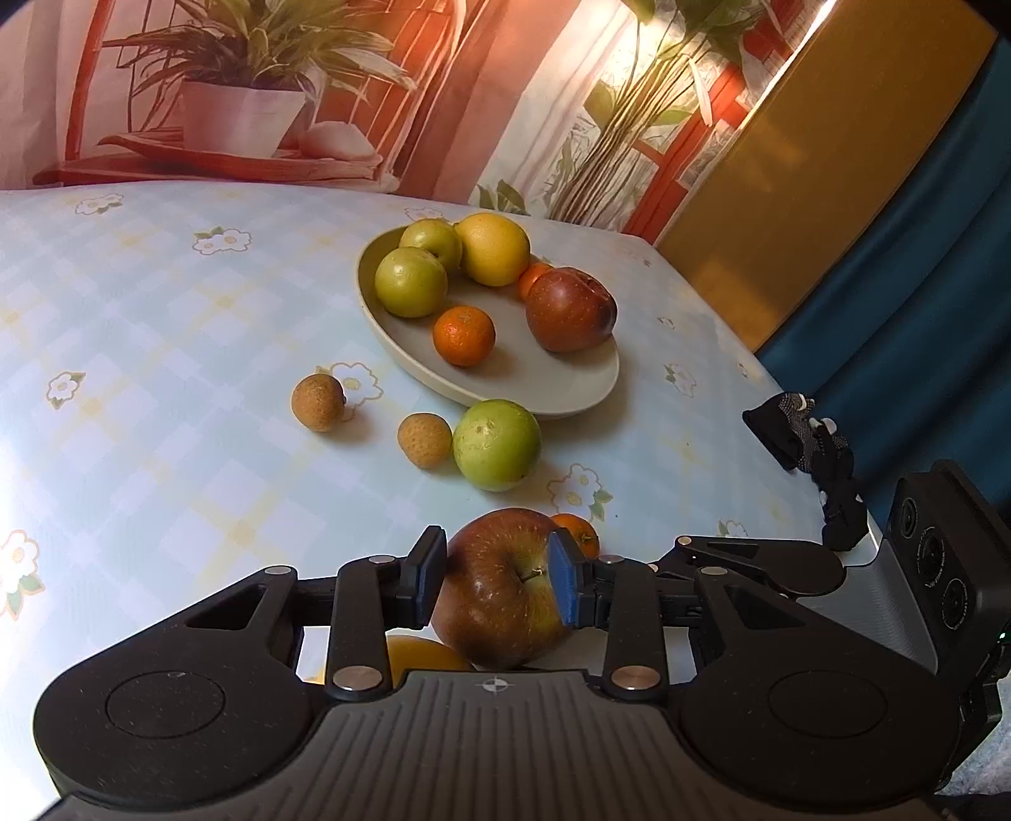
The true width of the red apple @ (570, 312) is 64 mm.
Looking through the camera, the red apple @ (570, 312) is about 301 mm away.
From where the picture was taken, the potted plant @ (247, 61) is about 312 mm away.
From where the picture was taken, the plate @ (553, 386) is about 318 mm away.
